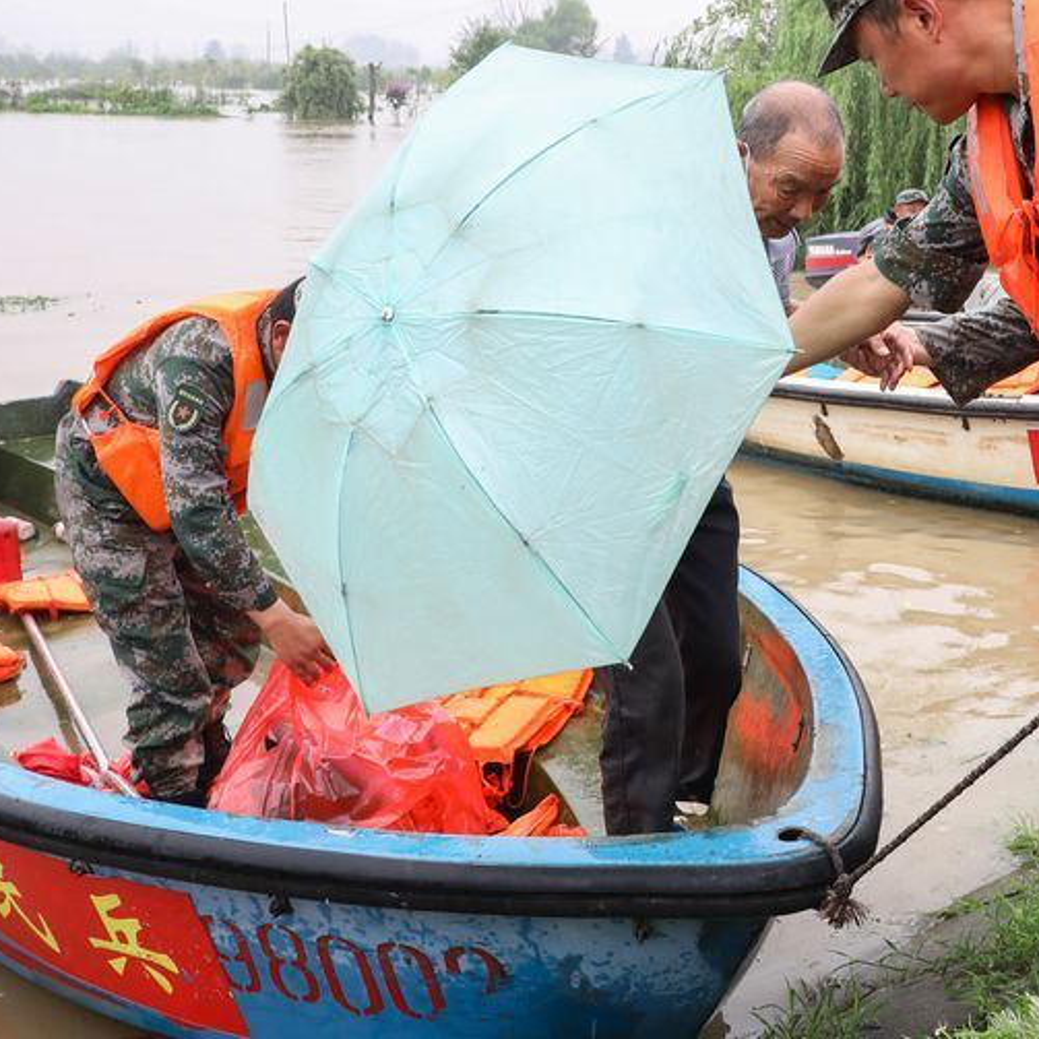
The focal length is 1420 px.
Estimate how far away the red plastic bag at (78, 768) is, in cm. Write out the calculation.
Endpoints: (13, 752), (144, 795)
Physical size ≈ 37.0 cm
Size in the image = √((144 − 13)² + (795 − 752)²) = 138 px
Distance from the camera = focal length × physical size / size in the image = 1420 × 37.0 / 138 = 380.7 cm
